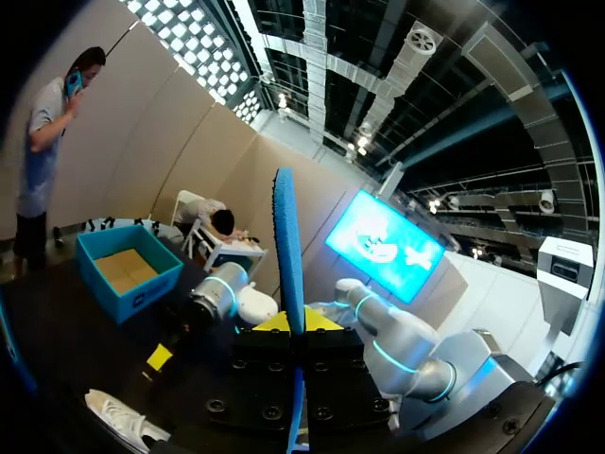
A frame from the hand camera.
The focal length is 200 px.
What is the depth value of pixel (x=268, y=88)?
~6472 millimeters

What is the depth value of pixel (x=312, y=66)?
~3642 millimeters

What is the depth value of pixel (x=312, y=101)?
~5387 millimeters

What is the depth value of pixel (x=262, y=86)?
~6542 millimeters

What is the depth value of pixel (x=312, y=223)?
~2309 millimeters

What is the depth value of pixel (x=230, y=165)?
~2542 millimeters

